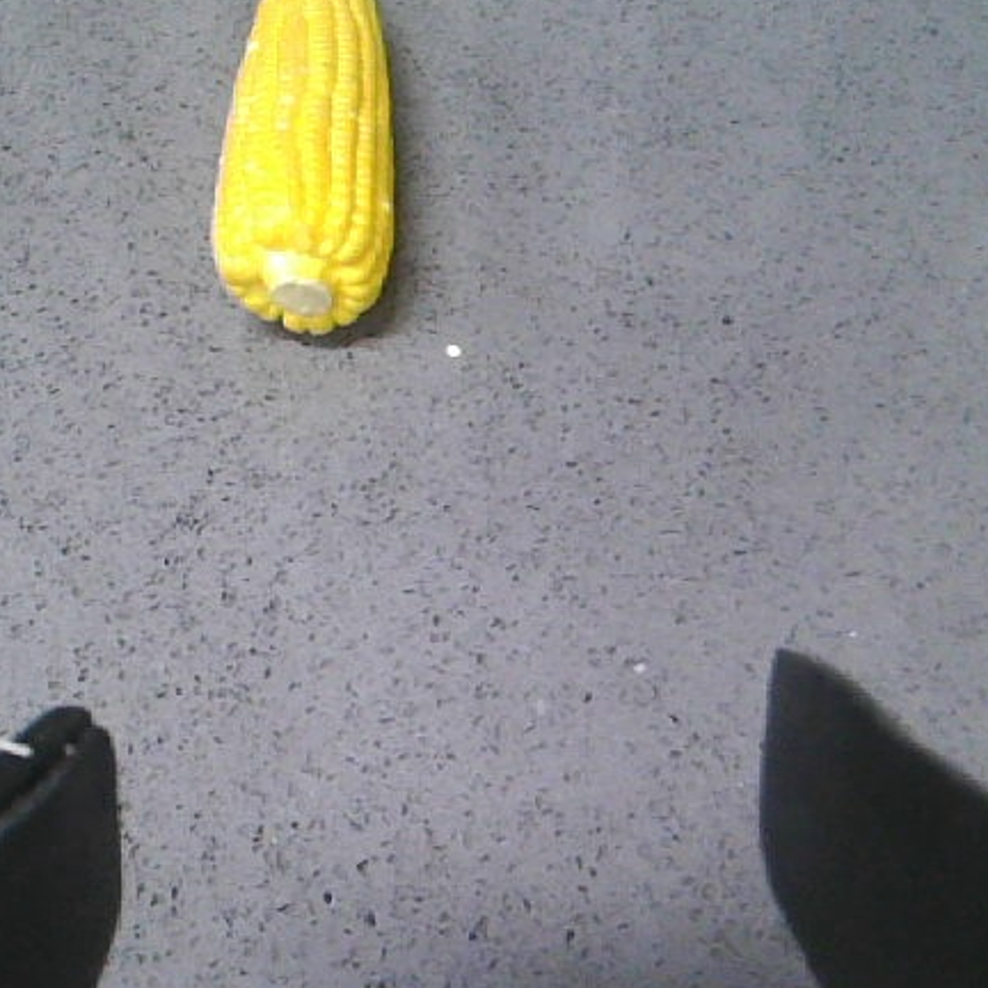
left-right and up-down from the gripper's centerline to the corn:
38 mm to the left, then 33 mm up.
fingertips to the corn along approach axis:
214 mm.
